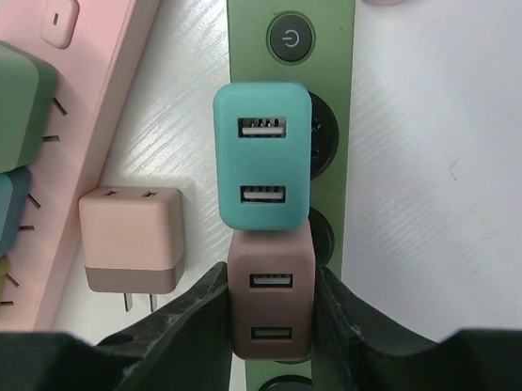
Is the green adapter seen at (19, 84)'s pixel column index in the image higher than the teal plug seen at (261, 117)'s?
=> No.
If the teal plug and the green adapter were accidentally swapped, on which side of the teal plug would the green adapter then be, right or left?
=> Right.
